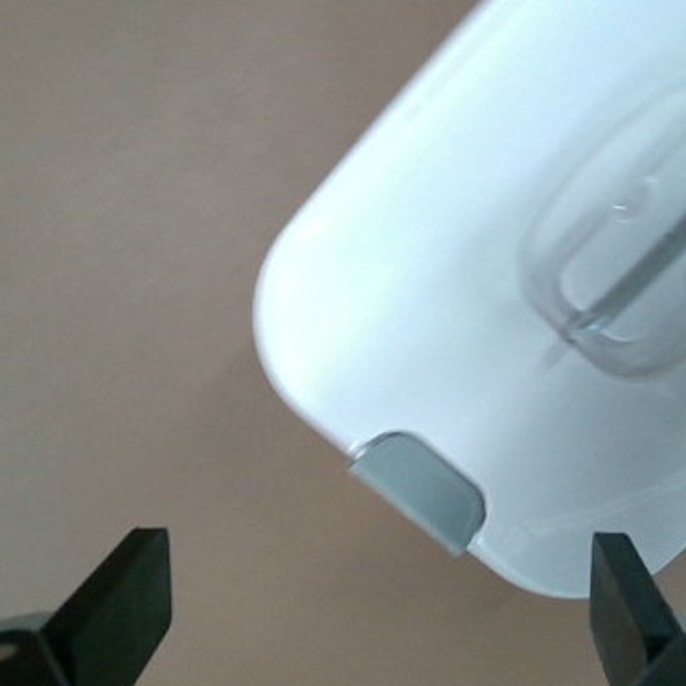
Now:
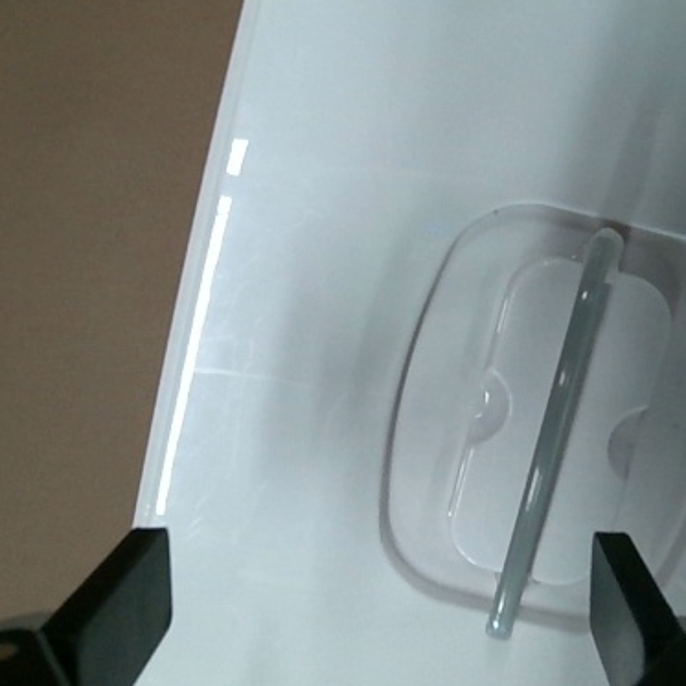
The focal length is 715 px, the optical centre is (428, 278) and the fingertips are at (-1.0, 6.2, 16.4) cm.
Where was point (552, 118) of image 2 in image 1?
out of view
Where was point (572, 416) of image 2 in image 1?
out of view
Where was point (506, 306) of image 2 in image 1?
[683, 143]
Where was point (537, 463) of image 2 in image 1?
[650, 254]
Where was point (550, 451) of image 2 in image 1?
[666, 252]
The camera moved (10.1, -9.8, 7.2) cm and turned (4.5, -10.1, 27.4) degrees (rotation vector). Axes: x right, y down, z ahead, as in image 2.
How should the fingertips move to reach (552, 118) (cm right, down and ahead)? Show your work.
Match in image 1: out of view, so can't triangulate
Depth ≈ 20.3 cm
Right of the camera = (x - centre x) · depth / focal length = (552 - 428) · 20.3 / 715 = 3.5 cm
Down from the camera = (y - centre y) · depth / focal length = (118 - 278) · 20.3 / 715 = -4.5 cm
From the fingertips = (right, down, depth) - fingertips = (3.5, -4.5, 20.3) - (-1.0, 6.2, 16.4) = (4.5, -10.7, 3.9) cm
If I closed now, would that point be between the fingertips? no
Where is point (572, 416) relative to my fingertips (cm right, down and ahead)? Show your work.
Match in image 1: out of view, so can't triangulate
Depth ≈ 21.1 cm
Right of the camera = (x - centre x) · depth / focal length = (572 - 428) · 21.1 / 715 = 4.2 cm
Down from the camera = (y - centre y) · depth / focal length = (416 - 278) · 21.1 / 715 = 4.1 cm
From the fingertips = (right, down, depth) - fingertips = (4.2, 4.1, 21.1) - (-1.0, 6.2, 16.4) = (5.2, -2.1, 4.7) cm
If I closed now, would that point be between the fingertips? no
